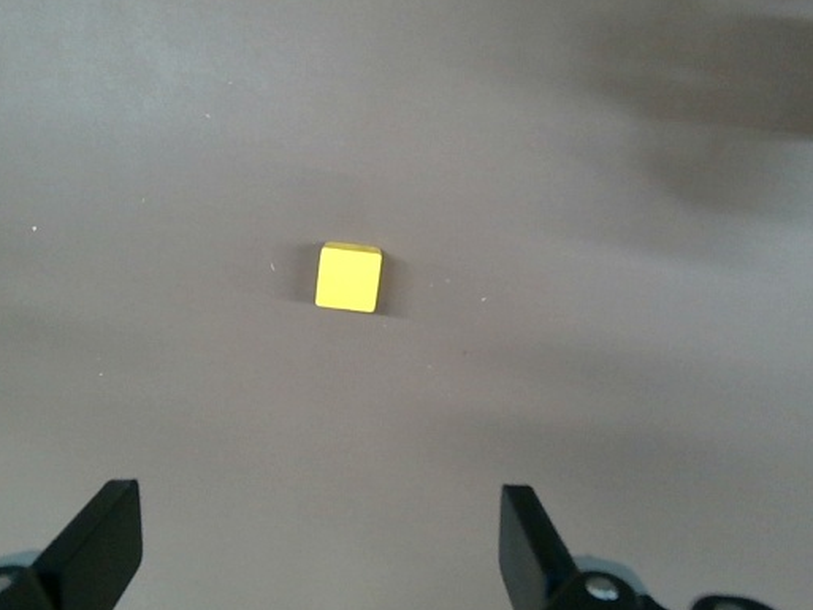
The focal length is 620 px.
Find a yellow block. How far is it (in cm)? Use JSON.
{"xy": [351, 266], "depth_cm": 50.9}
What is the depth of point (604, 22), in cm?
51.4
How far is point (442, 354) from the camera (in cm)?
56.5
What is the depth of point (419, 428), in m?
0.58
